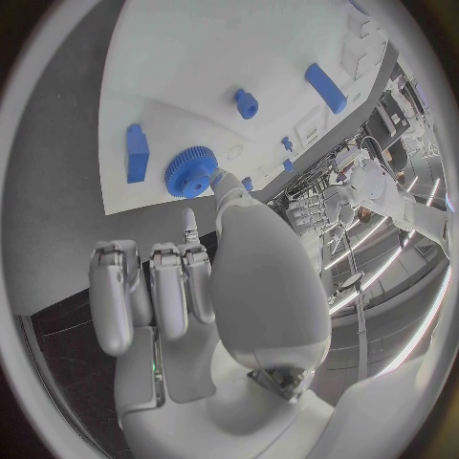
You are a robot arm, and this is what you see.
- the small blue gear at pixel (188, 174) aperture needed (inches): 2
